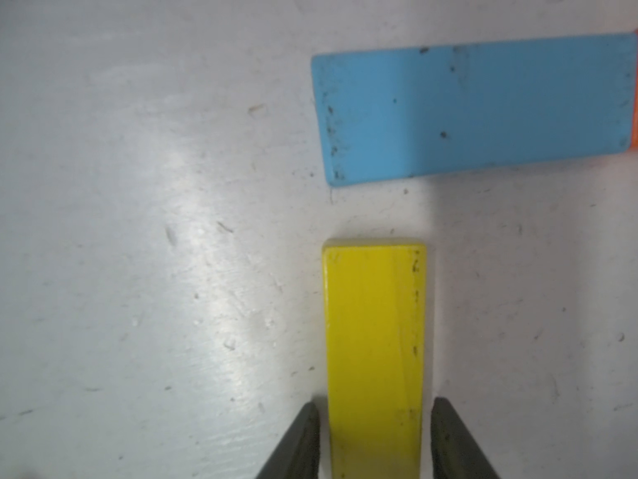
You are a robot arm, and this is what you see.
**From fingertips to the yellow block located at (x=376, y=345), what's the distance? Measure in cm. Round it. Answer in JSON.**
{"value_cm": 3}

